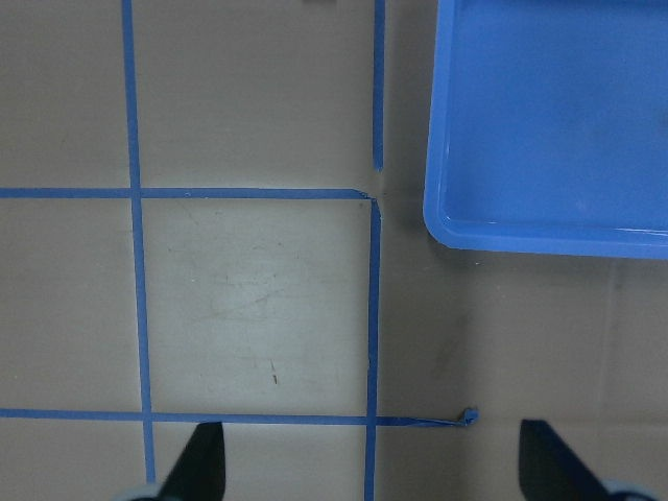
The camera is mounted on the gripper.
Query: the spot at pixel x=211, y=98 further than 63 cm from cam
Result: No
Query: Along the camera's depth axis, how much farther is the spot at pixel x=8, y=198 than the spot at pixel x=526, y=472?
Result: 35.2 cm, approximately.
Query: Depth of the spot at pixel x=236, y=344 from the viewer?
Result: 50.8 cm, roughly.
